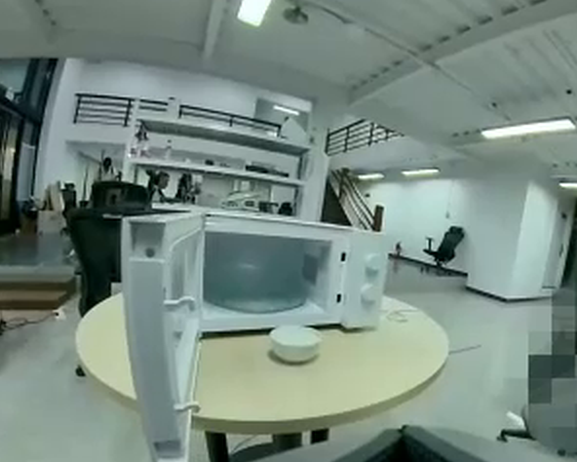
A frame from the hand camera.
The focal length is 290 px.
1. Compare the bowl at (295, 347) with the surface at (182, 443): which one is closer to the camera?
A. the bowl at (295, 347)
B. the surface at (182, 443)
B.
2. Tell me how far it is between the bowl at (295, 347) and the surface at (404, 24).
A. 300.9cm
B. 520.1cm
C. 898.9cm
A.
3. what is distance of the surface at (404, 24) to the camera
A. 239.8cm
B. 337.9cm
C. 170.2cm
A.
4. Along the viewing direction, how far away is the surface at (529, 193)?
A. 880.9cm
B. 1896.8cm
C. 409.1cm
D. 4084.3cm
C.
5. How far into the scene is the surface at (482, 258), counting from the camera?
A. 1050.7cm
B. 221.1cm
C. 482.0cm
C.
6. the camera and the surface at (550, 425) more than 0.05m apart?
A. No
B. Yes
B.
